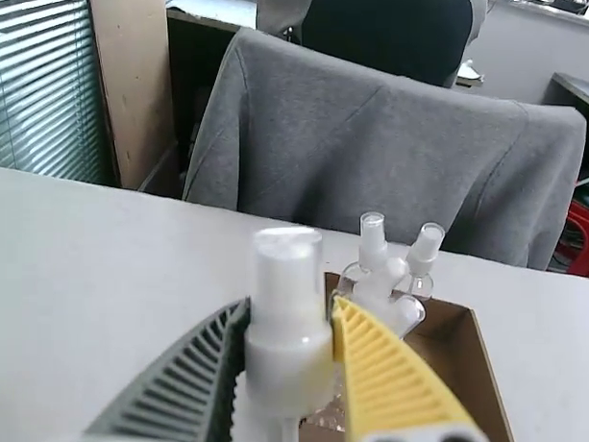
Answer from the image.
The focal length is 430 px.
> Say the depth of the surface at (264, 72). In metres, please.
0.493 metres.
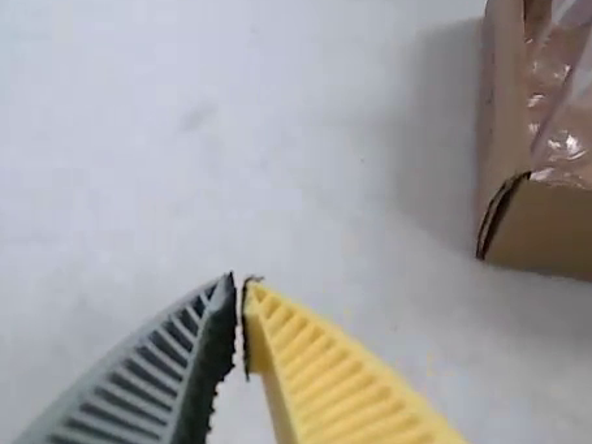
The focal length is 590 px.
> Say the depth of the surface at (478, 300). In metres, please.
0.208 metres.
